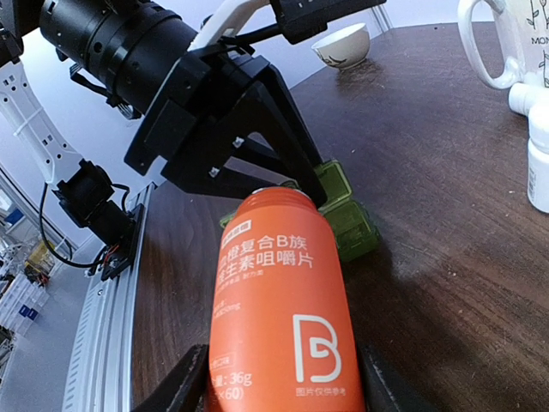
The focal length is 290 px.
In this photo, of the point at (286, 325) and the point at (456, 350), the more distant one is the point at (456, 350).
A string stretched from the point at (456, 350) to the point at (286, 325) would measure 9.3 centimeters.
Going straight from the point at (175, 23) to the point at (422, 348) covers 20.8 centimeters.
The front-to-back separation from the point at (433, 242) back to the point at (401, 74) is 20.4 centimeters.
